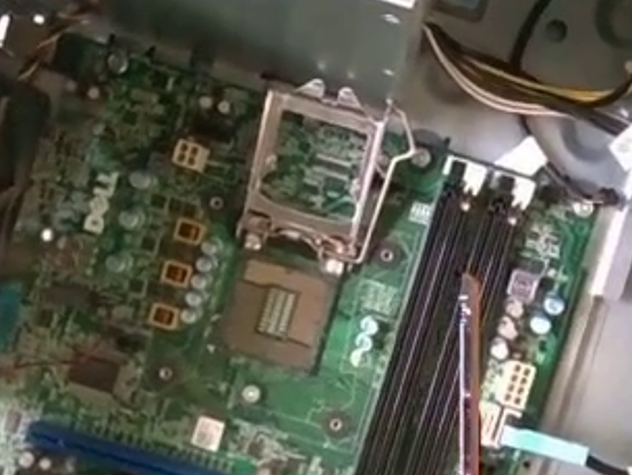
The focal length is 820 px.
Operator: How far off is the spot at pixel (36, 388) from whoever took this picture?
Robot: approximately 35.8 centimetres
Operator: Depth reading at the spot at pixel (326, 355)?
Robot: approximately 34.8 centimetres
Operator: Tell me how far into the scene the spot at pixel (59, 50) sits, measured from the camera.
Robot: approximately 35.5 centimetres
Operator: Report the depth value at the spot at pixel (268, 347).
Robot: approximately 34.8 centimetres
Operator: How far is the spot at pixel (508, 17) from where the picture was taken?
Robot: approximately 35.5 centimetres
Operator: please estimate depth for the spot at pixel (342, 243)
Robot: approximately 34.4 centimetres
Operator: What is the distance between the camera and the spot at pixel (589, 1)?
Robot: approximately 35.3 centimetres
